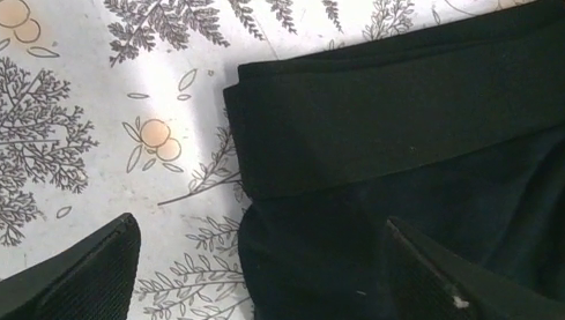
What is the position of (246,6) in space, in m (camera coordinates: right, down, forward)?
(-0.013, -0.055, 0.177)

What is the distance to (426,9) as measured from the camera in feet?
0.64

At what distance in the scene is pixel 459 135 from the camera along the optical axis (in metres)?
0.18

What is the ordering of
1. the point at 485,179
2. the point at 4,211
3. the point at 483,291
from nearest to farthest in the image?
the point at 483,291, the point at 4,211, the point at 485,179

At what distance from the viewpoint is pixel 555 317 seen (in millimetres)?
78

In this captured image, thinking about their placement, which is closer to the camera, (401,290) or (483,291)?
(483,291)

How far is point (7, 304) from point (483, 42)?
0.576ft

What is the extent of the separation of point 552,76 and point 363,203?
0.299ft

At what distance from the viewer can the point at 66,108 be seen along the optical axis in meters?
0.16

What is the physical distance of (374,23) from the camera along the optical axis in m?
0.19

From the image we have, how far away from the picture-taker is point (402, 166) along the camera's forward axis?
173 mm

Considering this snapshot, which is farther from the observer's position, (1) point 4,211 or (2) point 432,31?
(2) point 432,31

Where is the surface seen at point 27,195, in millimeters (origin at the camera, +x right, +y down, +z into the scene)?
(-86, 12, 163)

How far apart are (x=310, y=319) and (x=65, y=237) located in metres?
0.09

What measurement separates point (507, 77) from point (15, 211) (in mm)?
181

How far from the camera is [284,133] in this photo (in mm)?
160

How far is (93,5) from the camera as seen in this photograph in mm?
164

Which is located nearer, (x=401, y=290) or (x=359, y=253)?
(x=401, y=290)

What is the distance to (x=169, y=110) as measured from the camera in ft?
0.57

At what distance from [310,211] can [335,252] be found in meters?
0.02

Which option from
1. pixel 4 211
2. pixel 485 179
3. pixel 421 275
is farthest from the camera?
pixel 485 179

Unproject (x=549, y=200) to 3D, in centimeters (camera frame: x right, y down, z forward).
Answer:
(10.2, 1.6, 19.2)

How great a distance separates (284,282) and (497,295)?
0.09 m
